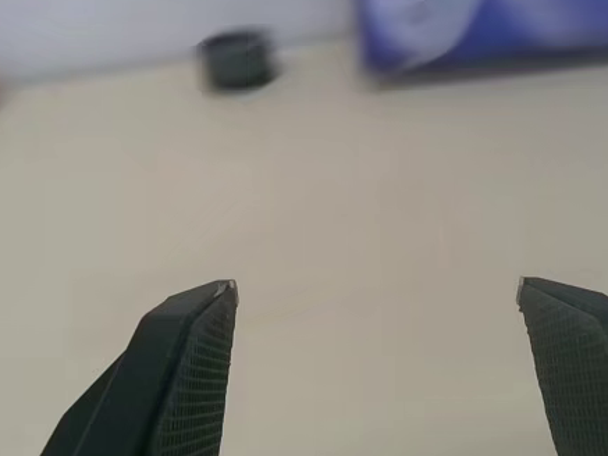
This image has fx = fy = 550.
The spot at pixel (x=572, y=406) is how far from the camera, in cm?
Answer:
I'd say 7.8 cm.
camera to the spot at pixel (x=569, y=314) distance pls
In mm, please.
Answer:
The spot at pixel (x=569, y=314) sits about 80 mm away.
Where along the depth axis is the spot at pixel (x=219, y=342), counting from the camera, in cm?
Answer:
I'd estimate 9.0 cm.
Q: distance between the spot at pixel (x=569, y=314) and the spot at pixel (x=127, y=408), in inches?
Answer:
Roughly 2.5 in in a straight line.
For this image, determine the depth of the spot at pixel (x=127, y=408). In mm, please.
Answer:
About 64 mm.
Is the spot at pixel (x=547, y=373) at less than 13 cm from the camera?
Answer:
Yes.
